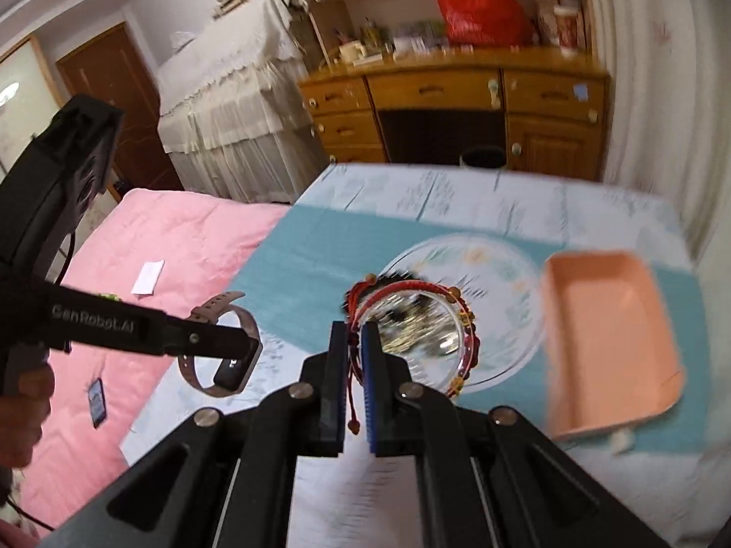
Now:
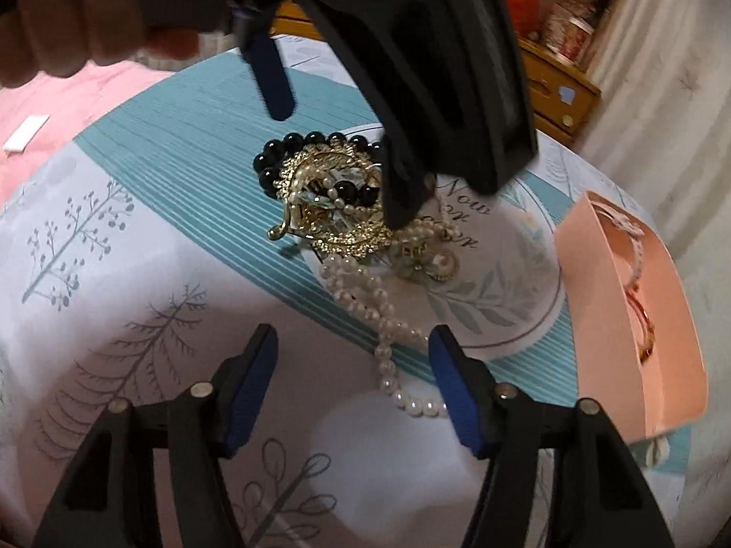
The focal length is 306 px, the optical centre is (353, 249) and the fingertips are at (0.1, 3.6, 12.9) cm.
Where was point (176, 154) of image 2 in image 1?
[298, 309]
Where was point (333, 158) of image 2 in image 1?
[380, 299]
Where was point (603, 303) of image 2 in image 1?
[565, 339]
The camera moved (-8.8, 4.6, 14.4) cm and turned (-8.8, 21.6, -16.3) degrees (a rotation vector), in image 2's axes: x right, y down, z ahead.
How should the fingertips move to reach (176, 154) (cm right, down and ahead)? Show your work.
Same point in image 1: (298, 309)
Lens distortion: too large to triangulate
Depth by eye ~ 18.7 cm
Right of the camera ~ -12.8 cm
Down from the camera ~ -6.9 cm
From the fingertips = (right, down, depth) - fingertips = (-12.8, -6.9, 18.7) - (0.1, 3.6, 12.9) = (-12.9, -10.5, 5.8) cm
Would the fingertips close on that exact spot? no
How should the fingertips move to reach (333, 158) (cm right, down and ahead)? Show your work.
Same point in image 1: (380, 299)
Lens distortion: small
With the camera's turn undone = (380, 299) rotated by (8.8, -21.6, 16.3) degrees = (255, 242)
Parallax in y = 242 - 158 = 84 px
Pixels from centre = 242 - 249 = -7 px
Depth = (focal length * move down - pixels from centre * move ahead) / parallax = (306 * 4.6 - (-7) * 14.4) / 84 = (1407.6 - (-100.8)) / 84 = 1508.4 / 84 = 18.0 cm
Right of the camera = (x - centre x) * depth / focal length = (333 - 353) * 18.0 / 306 = -1.2 cm
Down from the camera = (y - centre y) * depth / focal length = (158 - 249) * 18.0 / 306 = -5.4 cm
From the fingertips = (right, down, depth) - fingertips = (-1.2, -5.4, 18.0) - (0.1, 3.6, 12.9) = (-1.3, -9.0, 5.1) cm
Would the fingertips close on that exact spot? no
